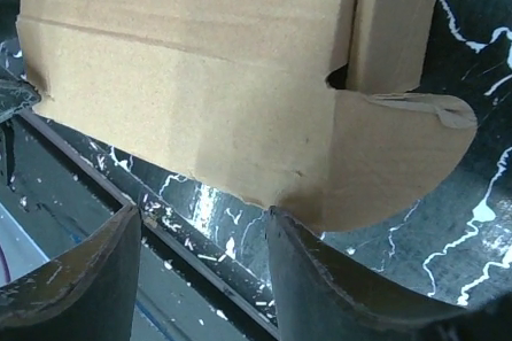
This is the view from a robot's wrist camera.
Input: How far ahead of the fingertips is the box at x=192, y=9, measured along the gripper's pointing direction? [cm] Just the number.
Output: 5.2
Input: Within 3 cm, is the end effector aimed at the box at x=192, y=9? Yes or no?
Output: no
